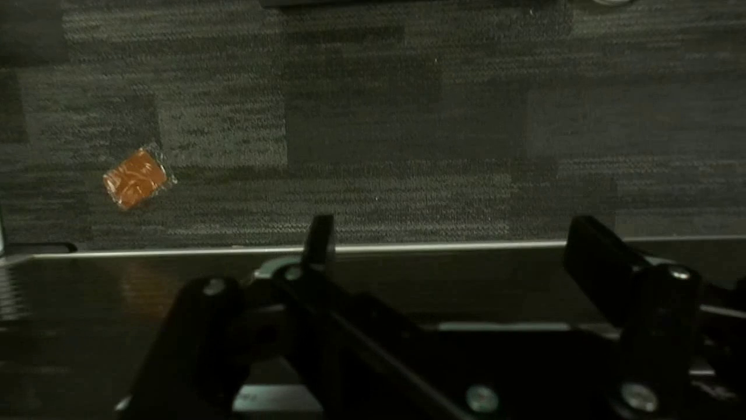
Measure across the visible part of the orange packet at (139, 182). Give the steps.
True size ≈ 11.0 cm
Opposite edges: (126, 157), (148, 198)
Size in pixels = √((148 - 126)² + (198 - 157)²) = 47 px
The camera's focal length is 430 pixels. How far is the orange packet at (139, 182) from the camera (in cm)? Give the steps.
Distance = focal length · true size / size in pixels = 430 · 11.0 / 47 = 100.6 cm
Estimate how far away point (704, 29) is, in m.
0.880
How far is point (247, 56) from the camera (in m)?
0.973
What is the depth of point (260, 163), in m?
0.999
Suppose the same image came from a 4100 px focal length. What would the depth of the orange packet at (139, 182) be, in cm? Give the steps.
Distance = focal length · true size / size in pixels = 4100 · 11.0 / 47 = 959.6 cm
